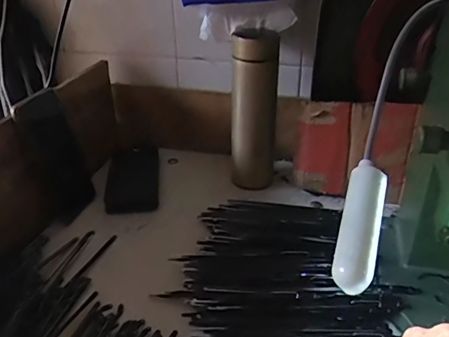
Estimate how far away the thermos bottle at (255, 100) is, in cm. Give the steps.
Edges: (256, 28), (254, 190)
Physical size ≈ 23.0 cm
Size in the image = √((256 − 254)² + (190 − 28)²) = 162 px
Focal length ≈ 450 px
Depth = focal length × physical size / size in the image = 450 × 23.0 / 162 = 63.9 cm
